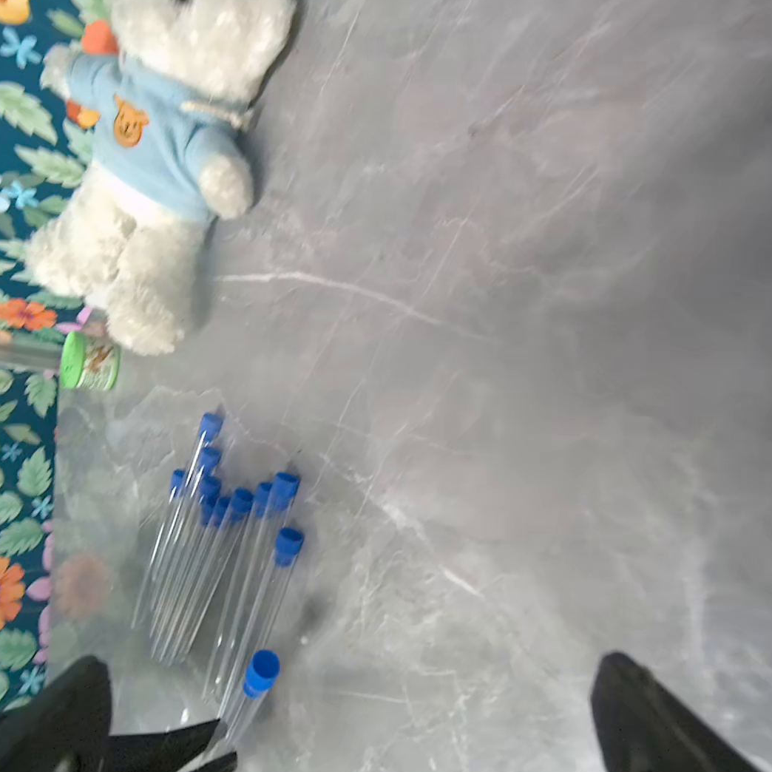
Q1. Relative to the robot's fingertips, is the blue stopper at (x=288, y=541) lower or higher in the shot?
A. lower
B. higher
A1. B.

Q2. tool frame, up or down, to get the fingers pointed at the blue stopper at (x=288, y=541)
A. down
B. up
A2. A.

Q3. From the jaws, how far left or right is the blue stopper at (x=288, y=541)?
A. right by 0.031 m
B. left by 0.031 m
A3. B.

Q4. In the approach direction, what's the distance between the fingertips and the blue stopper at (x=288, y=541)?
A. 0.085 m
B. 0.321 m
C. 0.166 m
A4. C.

